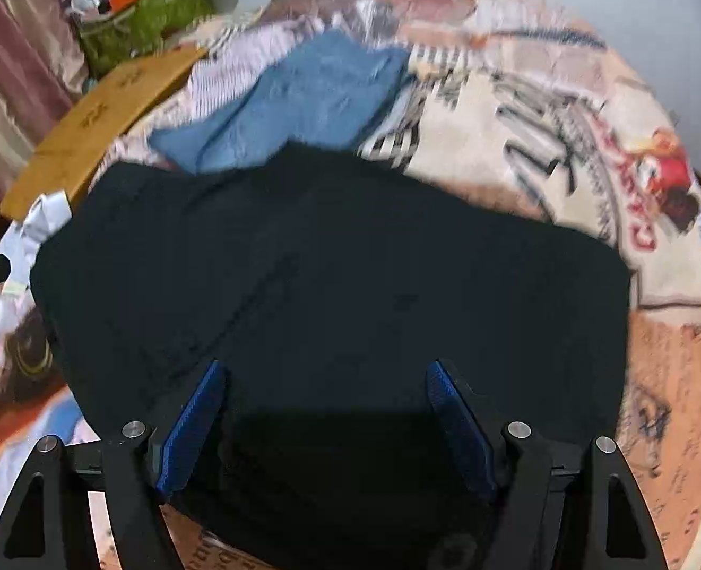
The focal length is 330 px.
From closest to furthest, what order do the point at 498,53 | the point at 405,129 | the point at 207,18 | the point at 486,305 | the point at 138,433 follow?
the point at 138,433 < the point at 486,305 < the point at 405,129 < the point at 498,53 < the point at 207,18

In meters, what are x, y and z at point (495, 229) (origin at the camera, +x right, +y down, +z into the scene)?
(0.077, -0.029, 0.160)

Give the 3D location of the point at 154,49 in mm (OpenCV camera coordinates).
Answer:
(-792, -989, 913)

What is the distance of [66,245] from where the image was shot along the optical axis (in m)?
0.230

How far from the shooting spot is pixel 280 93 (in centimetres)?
35.7

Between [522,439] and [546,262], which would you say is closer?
[522,439]

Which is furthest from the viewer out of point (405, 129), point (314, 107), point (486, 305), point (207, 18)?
point (207, 18)

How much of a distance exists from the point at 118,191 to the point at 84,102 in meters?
0.563

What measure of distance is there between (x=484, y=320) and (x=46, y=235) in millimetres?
545

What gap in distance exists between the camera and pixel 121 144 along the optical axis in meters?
0.299

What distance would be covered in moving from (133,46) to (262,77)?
1.212 meters

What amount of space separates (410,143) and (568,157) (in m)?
0.139

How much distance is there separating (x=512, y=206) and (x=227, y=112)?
345mm

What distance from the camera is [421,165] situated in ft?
0.702

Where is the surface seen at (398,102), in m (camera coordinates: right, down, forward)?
(0.058, -0.207, 0.331)

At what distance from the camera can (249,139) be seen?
1.069 ft

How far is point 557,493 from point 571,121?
0.318m

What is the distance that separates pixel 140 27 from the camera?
805 mm

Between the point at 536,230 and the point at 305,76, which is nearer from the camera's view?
the point at 536,230

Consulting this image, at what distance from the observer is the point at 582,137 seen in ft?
0.739

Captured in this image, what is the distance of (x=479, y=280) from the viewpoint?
5.72 inches

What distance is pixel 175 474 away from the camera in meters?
0.061

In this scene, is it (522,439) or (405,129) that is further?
(405,129)
